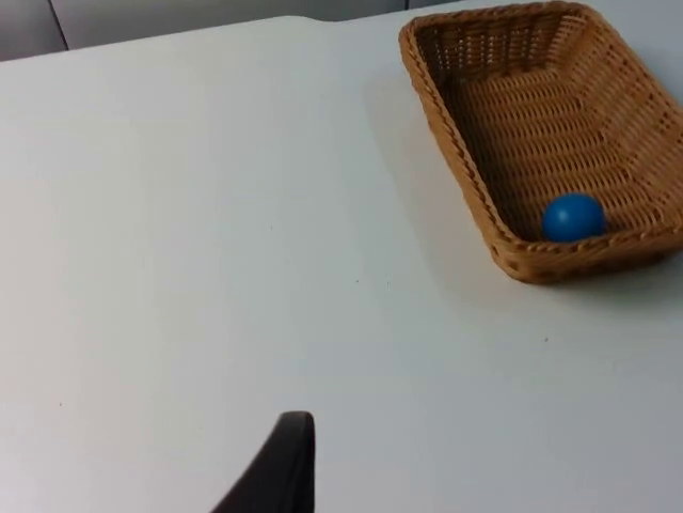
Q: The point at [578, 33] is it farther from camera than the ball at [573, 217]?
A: Yes
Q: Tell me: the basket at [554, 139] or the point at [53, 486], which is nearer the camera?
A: The point at [53, 486]
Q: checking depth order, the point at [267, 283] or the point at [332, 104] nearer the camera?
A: The point at [267, 283]
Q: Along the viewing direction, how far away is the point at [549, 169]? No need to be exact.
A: 56 cm
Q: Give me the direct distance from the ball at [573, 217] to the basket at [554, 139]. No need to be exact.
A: 13 cm
